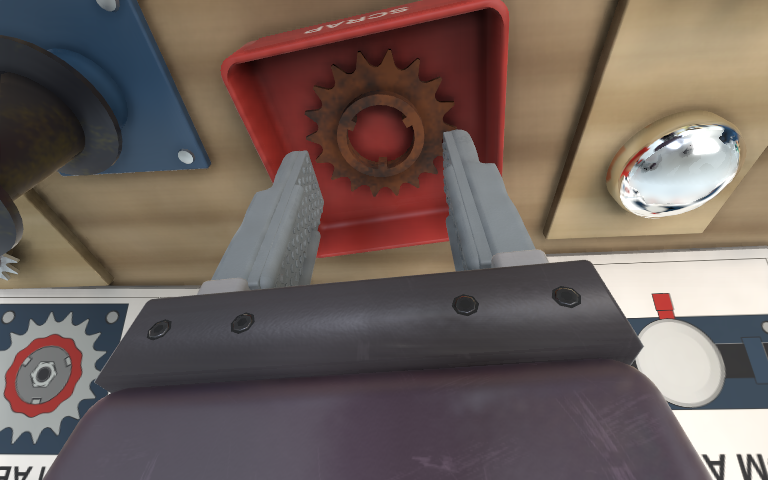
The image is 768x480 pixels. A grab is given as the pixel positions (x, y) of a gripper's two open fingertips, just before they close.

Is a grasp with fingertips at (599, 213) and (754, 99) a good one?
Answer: Yes

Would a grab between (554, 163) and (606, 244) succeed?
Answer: No

